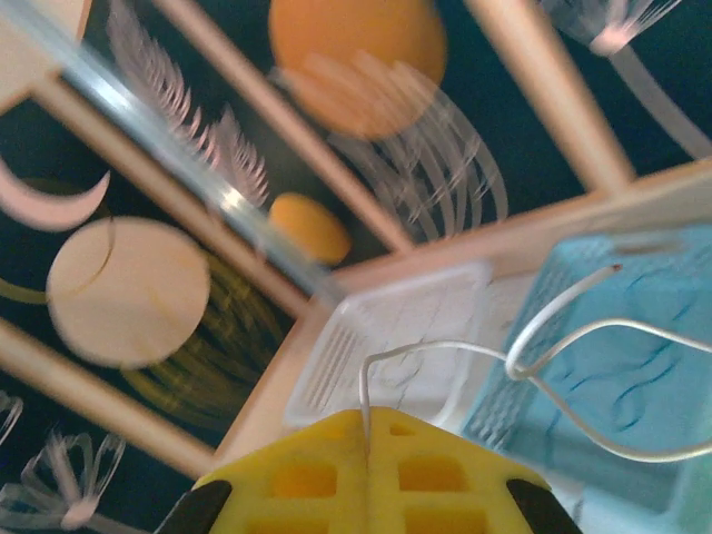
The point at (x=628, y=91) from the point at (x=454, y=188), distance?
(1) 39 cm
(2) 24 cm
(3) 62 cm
(2) 24 cm
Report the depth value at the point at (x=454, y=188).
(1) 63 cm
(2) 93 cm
(1) 63 cm
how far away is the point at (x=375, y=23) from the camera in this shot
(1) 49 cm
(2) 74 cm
(1) 49 cm
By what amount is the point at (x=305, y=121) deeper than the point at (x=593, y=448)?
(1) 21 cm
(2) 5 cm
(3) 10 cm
(1) 21 cm
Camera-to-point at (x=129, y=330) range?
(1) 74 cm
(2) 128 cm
(1) 74 cm
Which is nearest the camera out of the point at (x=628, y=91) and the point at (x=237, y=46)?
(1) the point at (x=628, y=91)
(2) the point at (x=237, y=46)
(1) the point at (x=628, y=91)
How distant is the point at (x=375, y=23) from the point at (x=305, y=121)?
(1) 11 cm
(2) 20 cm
(2) 20 cm
